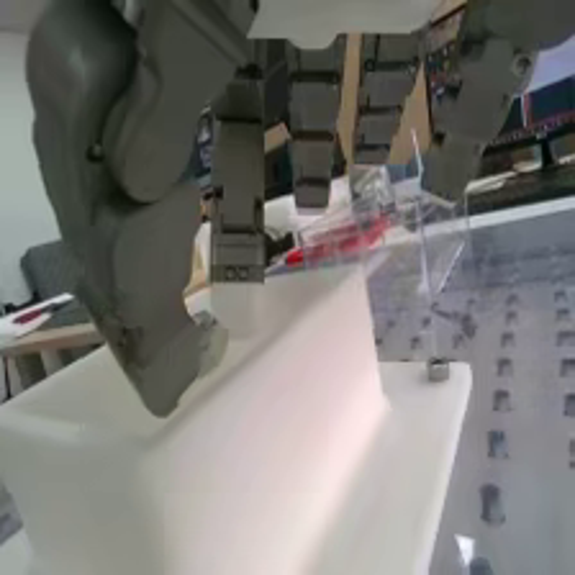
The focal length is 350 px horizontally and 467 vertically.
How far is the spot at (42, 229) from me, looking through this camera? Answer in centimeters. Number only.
224.8
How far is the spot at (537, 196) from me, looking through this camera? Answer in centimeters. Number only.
73.0
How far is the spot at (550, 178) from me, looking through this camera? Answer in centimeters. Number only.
81.2
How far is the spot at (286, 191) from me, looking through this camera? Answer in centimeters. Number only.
128.3
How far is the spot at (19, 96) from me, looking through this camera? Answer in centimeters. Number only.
218.6
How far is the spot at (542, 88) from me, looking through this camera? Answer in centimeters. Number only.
85.6
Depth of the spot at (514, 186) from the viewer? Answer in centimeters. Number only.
87.0
